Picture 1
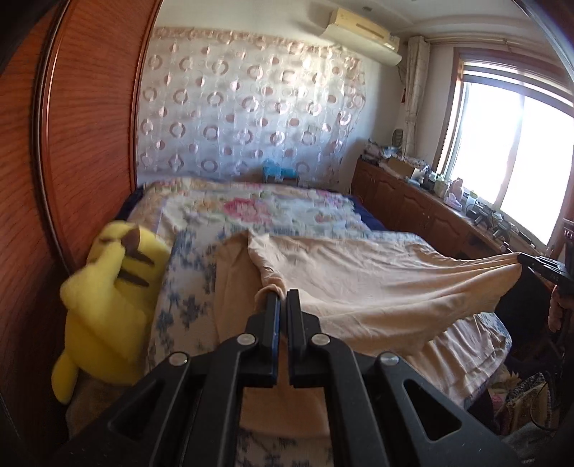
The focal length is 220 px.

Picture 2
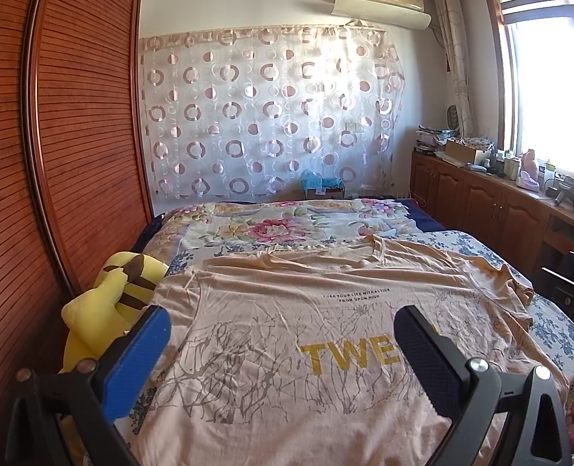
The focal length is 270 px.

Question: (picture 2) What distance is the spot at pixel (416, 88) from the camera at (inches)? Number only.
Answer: 76.8

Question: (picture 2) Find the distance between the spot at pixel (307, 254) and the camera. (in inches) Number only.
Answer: 19.2

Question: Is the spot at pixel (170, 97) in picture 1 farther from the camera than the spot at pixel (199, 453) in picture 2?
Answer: Yes.

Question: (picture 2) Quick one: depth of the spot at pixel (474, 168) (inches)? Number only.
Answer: 58.6

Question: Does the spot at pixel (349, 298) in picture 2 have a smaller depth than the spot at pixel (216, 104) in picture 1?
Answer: Yes.

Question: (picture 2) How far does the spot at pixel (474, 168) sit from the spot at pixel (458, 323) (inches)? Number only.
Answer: 66.9

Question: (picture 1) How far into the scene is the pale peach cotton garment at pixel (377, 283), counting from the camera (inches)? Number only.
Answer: 14.1

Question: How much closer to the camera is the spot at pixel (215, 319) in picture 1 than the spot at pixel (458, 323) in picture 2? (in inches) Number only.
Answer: 1.8

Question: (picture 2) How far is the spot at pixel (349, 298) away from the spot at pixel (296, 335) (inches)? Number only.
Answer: 4.1

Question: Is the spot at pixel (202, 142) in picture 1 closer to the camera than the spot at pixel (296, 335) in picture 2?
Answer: No.

